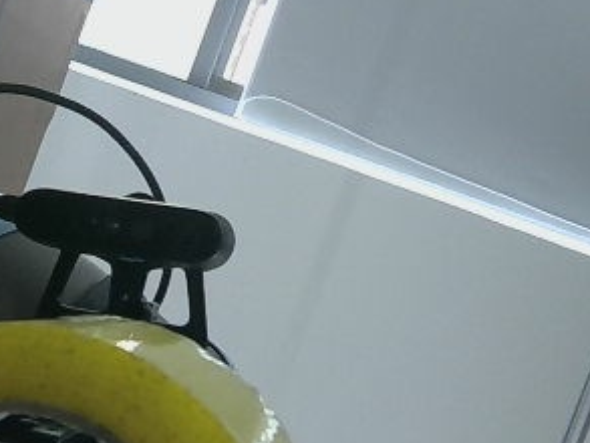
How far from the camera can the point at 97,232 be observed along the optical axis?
354mm

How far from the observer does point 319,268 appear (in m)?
1.733

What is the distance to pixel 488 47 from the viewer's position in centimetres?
176.5

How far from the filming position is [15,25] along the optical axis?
3.706ft
